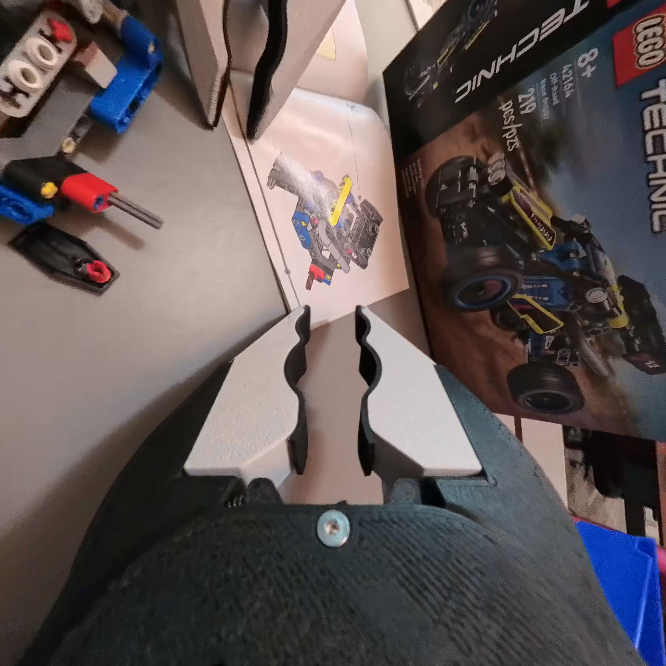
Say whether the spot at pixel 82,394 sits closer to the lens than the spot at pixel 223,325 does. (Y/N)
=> Y
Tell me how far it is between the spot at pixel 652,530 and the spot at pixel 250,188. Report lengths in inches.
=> about 89.3 in
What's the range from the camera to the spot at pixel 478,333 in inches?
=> about 7.5 in
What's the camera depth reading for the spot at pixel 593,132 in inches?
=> about 5.0 in
